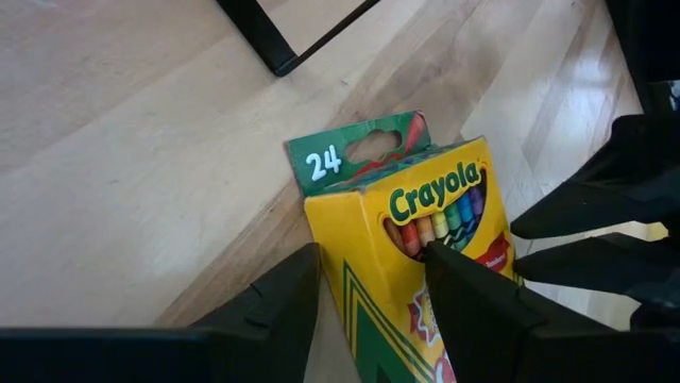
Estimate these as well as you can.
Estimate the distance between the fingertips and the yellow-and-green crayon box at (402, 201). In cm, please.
About 2.1 centimetres.
